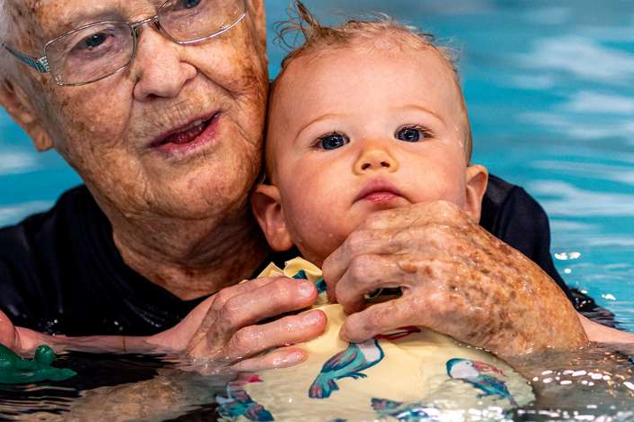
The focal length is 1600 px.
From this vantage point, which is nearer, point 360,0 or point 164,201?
point 164,201

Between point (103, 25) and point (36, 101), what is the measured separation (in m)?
0.30

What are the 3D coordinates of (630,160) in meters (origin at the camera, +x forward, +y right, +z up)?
(5.34, 1.04, 0.17)

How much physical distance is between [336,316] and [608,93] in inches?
131

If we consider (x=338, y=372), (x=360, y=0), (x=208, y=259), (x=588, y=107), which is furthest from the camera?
(x=360, y=0)

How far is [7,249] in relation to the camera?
369cm

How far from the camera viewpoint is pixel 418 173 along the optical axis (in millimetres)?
3097

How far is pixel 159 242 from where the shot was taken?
349cm

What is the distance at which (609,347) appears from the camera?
3.16m

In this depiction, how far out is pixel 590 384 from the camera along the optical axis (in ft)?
9.70

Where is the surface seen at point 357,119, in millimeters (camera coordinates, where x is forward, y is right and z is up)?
(3127, 79, 179)

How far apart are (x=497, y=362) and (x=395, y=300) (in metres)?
0.24

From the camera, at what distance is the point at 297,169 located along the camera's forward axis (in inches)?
123

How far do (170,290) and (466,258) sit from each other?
930mm

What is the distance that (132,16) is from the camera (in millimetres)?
3215

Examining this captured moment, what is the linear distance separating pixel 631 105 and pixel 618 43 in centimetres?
90

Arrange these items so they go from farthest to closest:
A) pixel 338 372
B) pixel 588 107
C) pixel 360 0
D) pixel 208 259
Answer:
1. pixel 360 0
2. pixel 588 107
3. pixel 208 259
4. pixel 338 372

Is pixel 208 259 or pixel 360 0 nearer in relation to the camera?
pixel 208 259

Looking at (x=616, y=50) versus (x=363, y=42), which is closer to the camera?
(x=363, y=42)

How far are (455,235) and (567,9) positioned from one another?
4.63 meters

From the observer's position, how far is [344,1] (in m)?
7.49

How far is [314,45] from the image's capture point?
3.30m

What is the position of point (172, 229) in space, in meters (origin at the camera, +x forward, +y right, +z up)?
(3.41, -0.31, -0.04)
